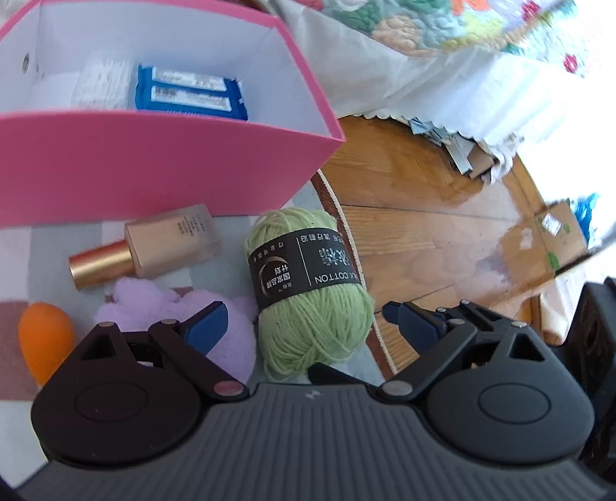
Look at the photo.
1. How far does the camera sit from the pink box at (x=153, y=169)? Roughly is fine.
Approximately 16 cm.
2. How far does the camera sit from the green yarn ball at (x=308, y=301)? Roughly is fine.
Approximately 18 cm.
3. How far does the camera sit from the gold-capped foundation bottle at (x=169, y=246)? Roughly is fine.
Approximately 18 cm.
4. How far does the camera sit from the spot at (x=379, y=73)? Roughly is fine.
Approximately 35 cm.
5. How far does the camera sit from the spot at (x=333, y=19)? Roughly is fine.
Approximately 28 cm.
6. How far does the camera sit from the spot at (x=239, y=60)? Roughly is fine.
Approximately 30 cm.
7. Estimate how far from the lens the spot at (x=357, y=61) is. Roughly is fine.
Approximately 33 cm.
